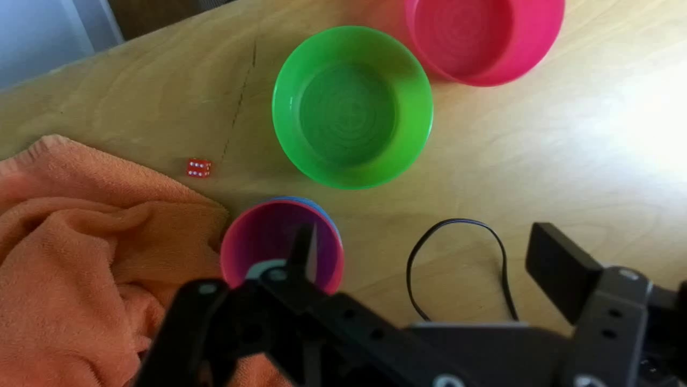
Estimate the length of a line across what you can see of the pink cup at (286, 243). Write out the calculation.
Physical size ≈ 7.4 cm
Endpoints: (223, 240), (342, 247)
Size in the image = √((342 - 223)² + (247 - 240)²) = 119 px
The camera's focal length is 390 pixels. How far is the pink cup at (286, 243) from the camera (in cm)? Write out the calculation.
Depth = focal length × physical size / size in the image = 390 × 7.4 / 119 = 24.3 cm
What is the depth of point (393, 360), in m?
0.074
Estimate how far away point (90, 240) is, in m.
0.273
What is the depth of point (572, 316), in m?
0.130
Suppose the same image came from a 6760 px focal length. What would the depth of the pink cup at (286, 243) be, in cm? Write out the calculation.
Depth = focal length × physical size / size in the image = 6760 × 7.4 / 119 = 420.4 cm
